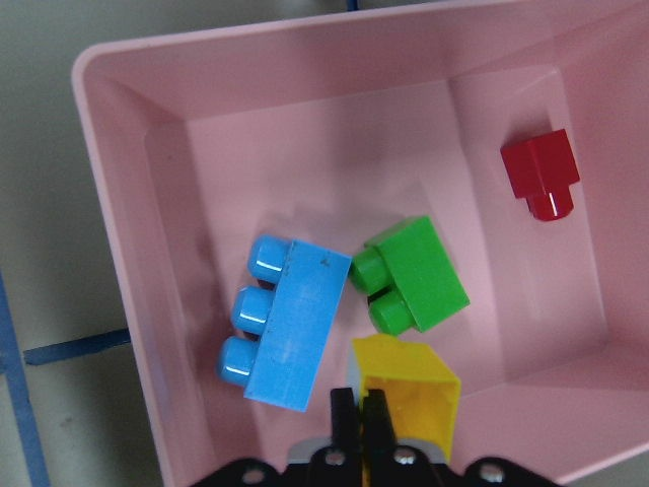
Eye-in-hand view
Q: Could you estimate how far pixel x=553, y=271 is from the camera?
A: 351 millimetres
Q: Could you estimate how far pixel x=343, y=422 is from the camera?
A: 133 millimetres
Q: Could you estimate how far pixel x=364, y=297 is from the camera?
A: 318 millimetres
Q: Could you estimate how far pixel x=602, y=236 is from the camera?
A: 350 millimetres
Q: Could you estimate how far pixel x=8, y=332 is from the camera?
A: 275 millimetres
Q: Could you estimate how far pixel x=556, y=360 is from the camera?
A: 350 millimetres
